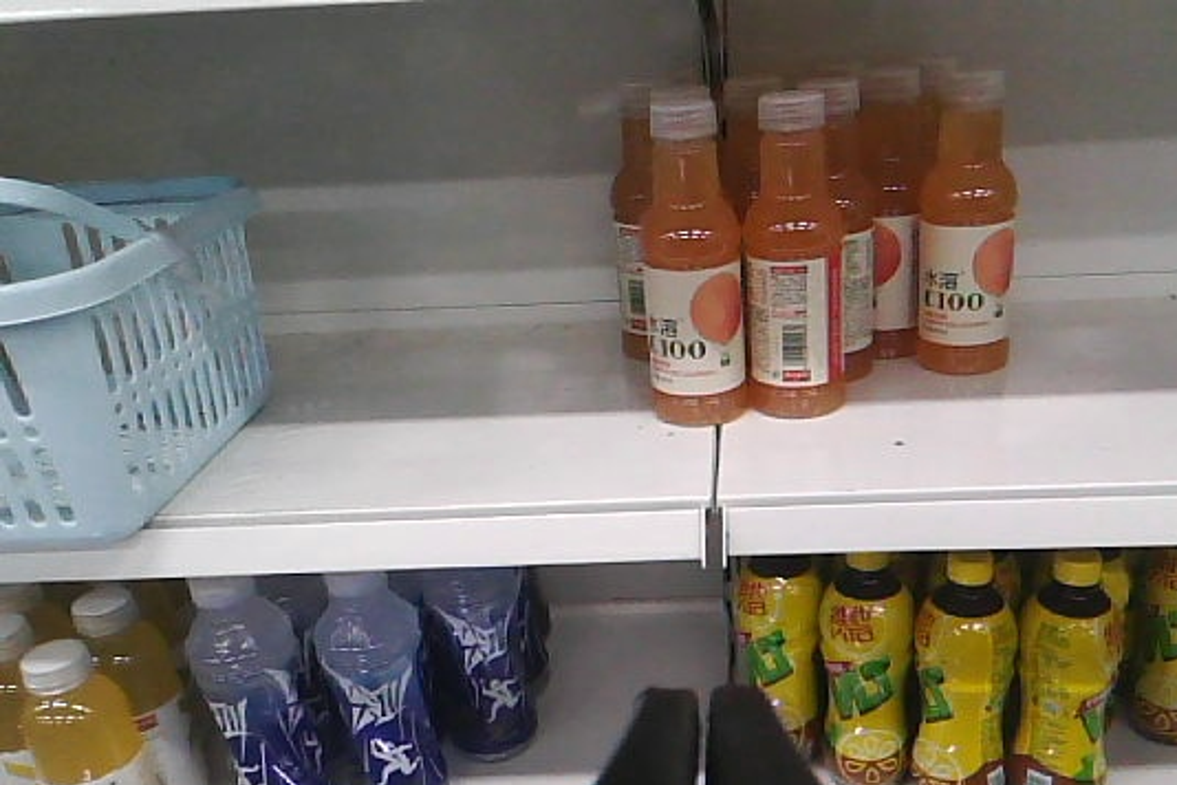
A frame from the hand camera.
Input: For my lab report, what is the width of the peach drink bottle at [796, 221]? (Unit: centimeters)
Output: About 5.8 cm.
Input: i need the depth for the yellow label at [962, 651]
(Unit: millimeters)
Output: About 722 mm.
